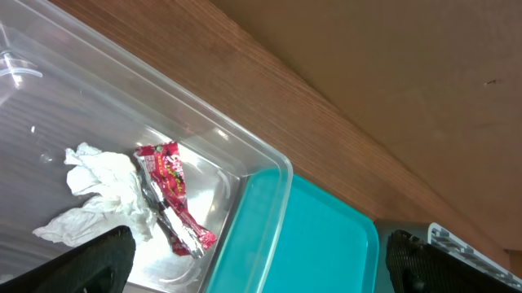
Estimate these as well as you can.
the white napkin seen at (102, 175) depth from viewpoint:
10.6 in
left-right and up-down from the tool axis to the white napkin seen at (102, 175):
6.4 in to the left / 2.8 in down
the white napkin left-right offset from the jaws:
6.4 in to the left
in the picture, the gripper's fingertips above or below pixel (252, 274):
above
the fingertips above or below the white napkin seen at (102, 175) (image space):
below
